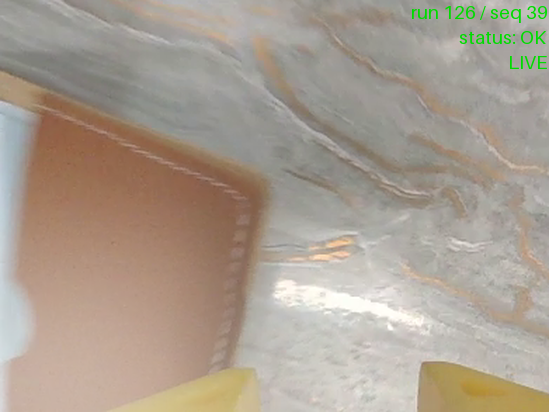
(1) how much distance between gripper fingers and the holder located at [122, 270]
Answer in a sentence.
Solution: I'd put it at 6.6 cm.
